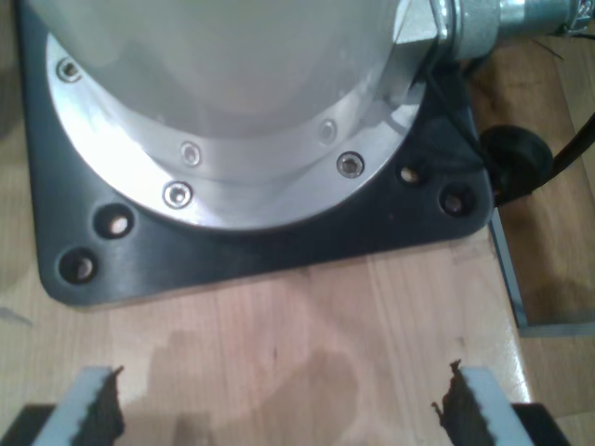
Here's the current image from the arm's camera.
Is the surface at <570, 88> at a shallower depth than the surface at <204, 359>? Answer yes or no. no
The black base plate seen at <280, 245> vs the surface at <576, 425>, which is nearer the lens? the black base plate seen at <280, 245>
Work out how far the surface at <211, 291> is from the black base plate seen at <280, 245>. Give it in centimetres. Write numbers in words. three centimetres
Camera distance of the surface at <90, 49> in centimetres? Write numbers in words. eleven centimetres
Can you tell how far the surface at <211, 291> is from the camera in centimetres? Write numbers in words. eighteen centimetres
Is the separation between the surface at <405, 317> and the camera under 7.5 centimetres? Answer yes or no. no
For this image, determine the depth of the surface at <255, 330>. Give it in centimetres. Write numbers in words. eighteen centimetres
